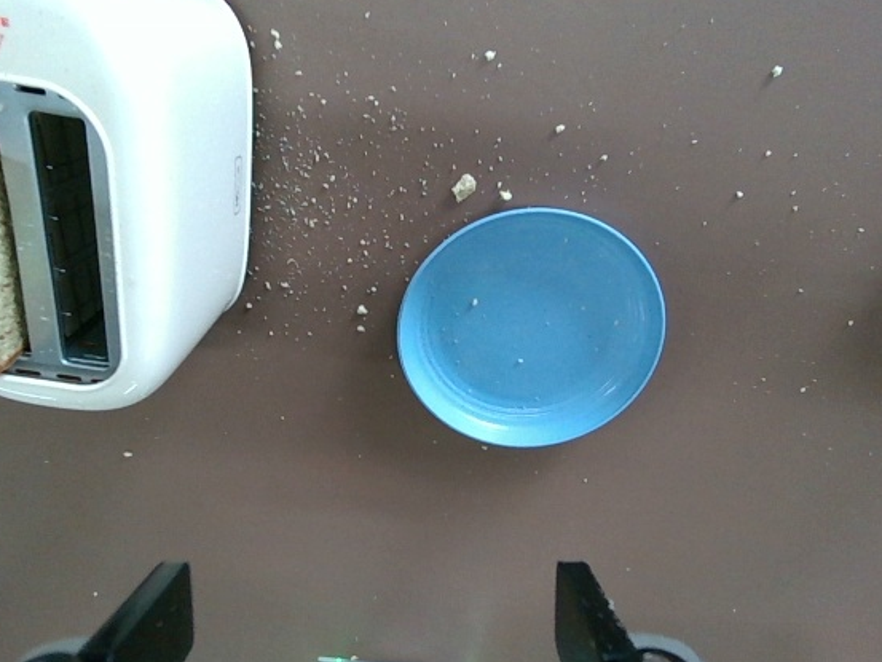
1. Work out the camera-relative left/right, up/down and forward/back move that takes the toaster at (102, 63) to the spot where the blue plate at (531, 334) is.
22.2 centimeters right / 11.1 centimeters down / 22.2 centimeters forward
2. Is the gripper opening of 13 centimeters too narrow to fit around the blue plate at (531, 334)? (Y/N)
Y
